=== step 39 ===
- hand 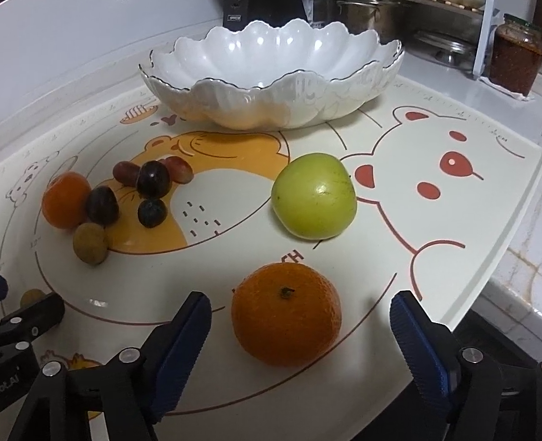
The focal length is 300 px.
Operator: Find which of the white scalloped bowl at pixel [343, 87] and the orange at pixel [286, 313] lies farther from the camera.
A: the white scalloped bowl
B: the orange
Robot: A
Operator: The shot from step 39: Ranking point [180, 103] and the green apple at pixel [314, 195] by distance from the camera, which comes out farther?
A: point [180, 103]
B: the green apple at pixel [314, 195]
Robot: A
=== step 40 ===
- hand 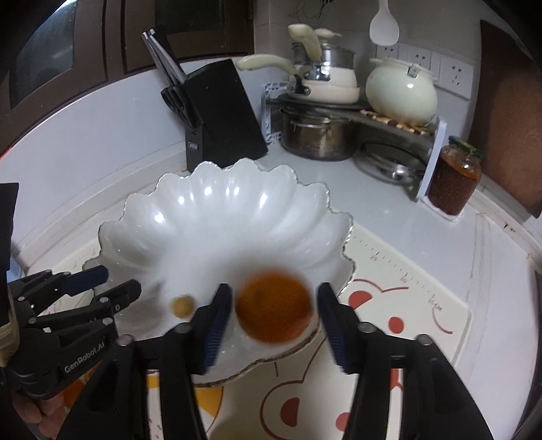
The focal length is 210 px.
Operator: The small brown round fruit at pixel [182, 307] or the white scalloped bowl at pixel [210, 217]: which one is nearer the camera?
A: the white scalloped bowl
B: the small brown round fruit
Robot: B
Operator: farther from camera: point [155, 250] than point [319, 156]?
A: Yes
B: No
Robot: B
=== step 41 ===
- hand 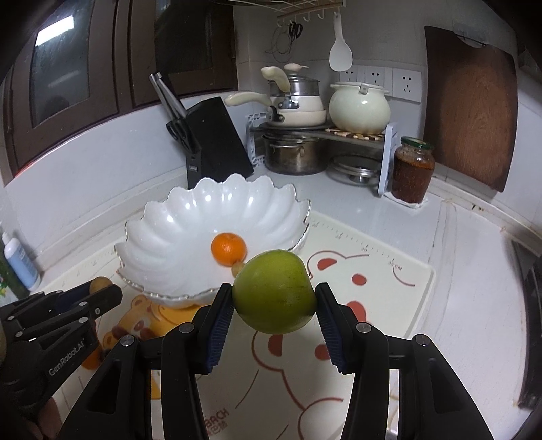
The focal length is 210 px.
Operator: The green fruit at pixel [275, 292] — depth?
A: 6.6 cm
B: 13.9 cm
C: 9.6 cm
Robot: C
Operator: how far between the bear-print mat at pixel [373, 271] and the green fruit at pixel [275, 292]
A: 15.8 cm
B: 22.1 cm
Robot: B
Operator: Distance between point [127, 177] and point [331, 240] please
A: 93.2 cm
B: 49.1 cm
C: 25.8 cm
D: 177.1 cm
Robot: B
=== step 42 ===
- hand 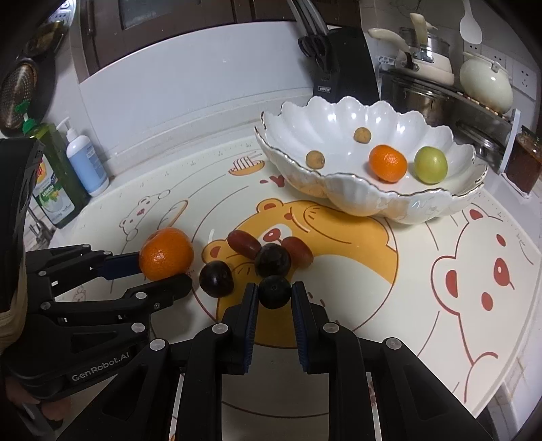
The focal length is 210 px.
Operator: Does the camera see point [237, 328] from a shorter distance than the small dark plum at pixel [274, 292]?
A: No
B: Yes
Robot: B
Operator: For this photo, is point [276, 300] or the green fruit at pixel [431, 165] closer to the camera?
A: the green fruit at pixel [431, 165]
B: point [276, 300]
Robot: B
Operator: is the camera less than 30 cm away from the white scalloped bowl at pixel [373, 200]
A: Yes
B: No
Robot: A
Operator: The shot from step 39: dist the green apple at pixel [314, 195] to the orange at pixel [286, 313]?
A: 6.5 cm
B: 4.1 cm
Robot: A
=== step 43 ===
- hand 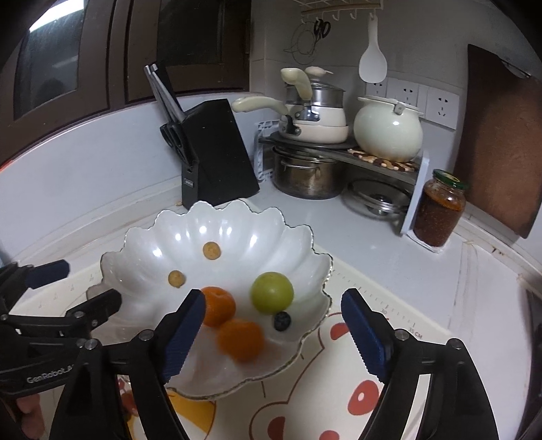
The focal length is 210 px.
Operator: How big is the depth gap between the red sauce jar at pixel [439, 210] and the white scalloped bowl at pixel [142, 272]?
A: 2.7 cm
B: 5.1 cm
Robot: B
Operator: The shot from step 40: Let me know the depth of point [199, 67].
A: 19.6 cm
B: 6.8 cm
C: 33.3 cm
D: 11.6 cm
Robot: C
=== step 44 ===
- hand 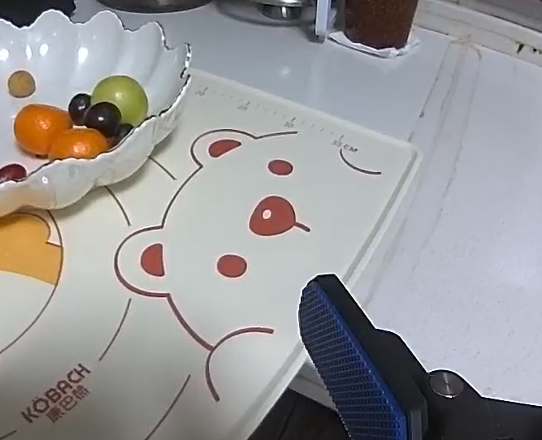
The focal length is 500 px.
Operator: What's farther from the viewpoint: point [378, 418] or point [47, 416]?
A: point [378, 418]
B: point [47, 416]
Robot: B
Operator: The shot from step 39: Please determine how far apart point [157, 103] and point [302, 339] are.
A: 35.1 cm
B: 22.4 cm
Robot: A
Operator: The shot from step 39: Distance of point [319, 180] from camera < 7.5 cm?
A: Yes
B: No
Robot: B
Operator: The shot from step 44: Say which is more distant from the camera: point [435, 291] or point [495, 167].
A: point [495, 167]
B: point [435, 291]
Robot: A
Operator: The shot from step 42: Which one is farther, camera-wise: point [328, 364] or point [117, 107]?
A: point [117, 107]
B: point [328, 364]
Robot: A
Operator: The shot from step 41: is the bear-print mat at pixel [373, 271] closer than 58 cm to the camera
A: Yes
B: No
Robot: A
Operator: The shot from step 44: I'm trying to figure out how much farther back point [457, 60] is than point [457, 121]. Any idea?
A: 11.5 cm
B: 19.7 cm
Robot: A
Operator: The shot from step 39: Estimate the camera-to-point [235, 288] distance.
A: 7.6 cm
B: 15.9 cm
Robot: B
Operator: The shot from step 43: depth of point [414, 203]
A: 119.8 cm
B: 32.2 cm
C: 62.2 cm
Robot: B
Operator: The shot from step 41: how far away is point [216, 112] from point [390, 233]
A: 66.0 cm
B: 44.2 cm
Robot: B
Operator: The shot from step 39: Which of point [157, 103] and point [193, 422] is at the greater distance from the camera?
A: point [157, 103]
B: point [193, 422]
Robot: A
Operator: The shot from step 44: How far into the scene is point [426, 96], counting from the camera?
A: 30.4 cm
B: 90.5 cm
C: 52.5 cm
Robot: C
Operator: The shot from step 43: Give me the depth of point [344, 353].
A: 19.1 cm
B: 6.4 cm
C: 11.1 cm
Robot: A
